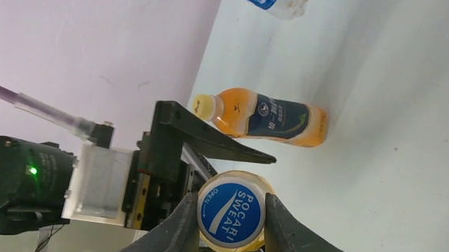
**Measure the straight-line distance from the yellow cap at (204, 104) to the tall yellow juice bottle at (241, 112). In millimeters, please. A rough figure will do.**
50 mm

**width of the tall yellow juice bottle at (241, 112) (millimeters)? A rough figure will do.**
56 mm

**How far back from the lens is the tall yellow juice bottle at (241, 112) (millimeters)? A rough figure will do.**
388 mm

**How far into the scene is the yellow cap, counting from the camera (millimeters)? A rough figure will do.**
366 mm

